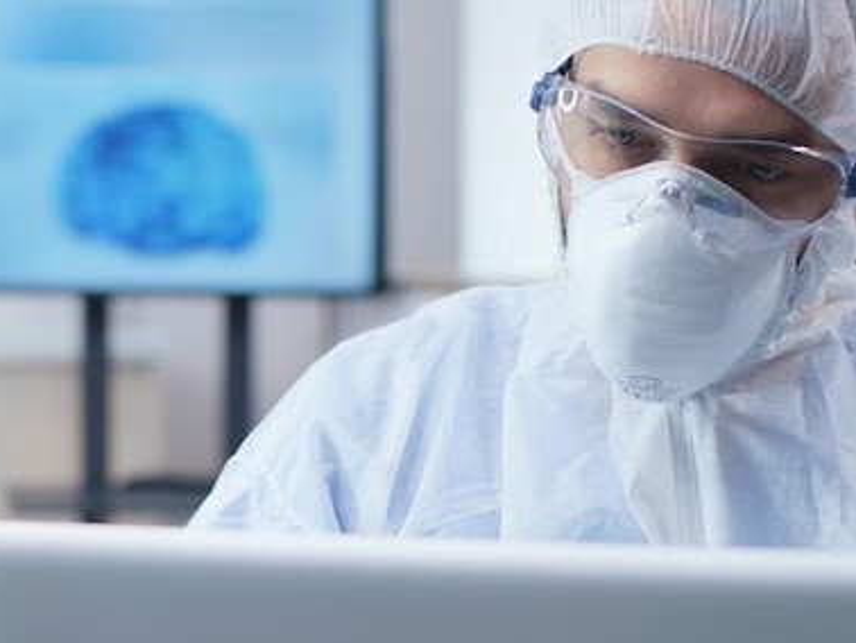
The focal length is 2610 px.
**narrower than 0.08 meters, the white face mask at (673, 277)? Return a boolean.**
false

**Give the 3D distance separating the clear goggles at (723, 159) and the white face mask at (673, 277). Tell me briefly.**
Estimated: 0.06 meters.

